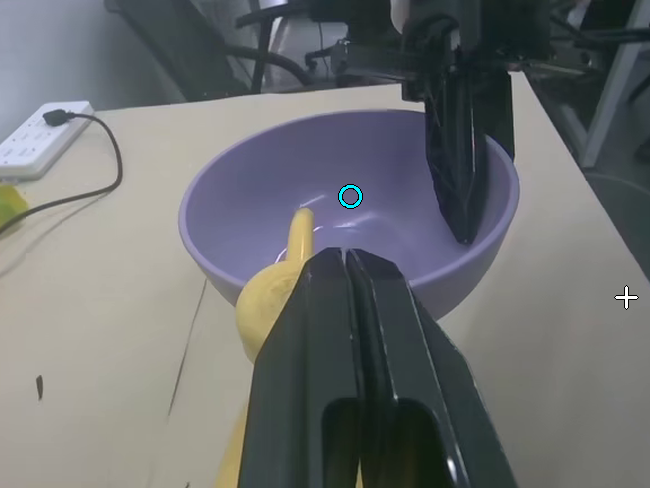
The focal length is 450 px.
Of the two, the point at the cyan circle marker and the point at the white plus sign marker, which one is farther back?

The point at the white plus sign marker

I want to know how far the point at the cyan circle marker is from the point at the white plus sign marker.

25.3 centimeters

